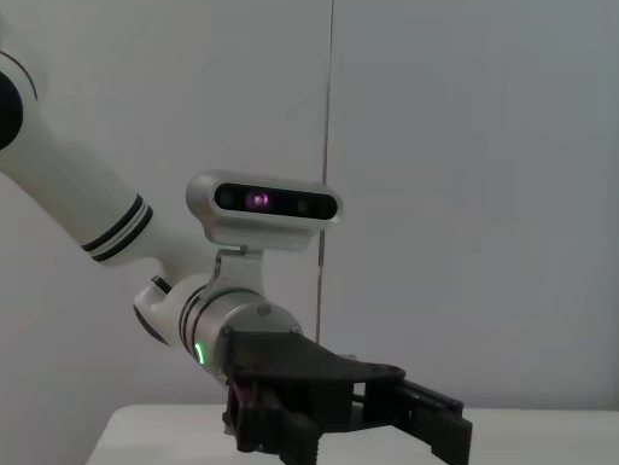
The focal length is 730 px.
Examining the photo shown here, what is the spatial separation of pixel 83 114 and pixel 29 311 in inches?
8.62

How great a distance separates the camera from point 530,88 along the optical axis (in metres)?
0.81

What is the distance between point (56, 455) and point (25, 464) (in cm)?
3.4

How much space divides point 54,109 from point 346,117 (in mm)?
307

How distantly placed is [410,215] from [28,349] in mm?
441

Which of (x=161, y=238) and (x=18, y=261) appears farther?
(x=18, y=261)

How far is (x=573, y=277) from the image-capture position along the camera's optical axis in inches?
33.22

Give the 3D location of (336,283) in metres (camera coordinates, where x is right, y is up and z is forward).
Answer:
(0.030, -0.057, 0.817)

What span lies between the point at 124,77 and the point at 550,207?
48.7 cm

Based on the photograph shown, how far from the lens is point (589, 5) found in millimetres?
800

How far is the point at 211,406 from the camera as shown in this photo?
2.664 feet

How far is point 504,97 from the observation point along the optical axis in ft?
2.64

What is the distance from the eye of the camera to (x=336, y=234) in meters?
0.81

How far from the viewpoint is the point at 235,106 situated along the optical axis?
30.51 inches

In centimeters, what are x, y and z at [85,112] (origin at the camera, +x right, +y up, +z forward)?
(-23.4, 12.5, 75.9)

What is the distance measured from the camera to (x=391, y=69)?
0.79 meters

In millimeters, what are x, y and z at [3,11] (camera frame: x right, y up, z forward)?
(-310, 223, 736)

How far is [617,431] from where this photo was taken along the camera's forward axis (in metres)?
0.80

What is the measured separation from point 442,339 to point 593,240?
204 millimetres

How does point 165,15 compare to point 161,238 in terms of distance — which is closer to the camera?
point 161,238

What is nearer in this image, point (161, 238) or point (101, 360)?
point (161, 238)
